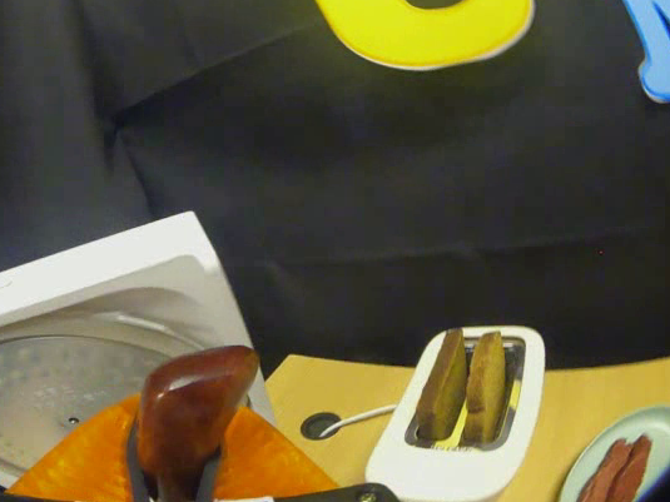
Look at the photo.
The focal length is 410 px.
Say which is more distant from the camera: the wooden spoon near (x=183, y=417) or the toaster near (x=466, y=431).
(A) the toaster
(B) the wooden spoon

A

Please identify which of the spot at (x=133, y=217) and the spot at (x=224, y=89) is nearest the camera.
(A) the spot at (x=224, y=89)
(B) the spot at (x=133, y=217)

A

Which of these is closer to the viewer: the spot at (x=193, y=205) or the spot at (x=509, y=235)?
(A) the spot at (x=509, y=235)
(B) the spot at (x=193, y=205)

A

Report the depth value at the spot at (x=222, y=369).
(A) 5 cm
(B) 9 cm
(C) 24 cm
(D) 14 cm

B

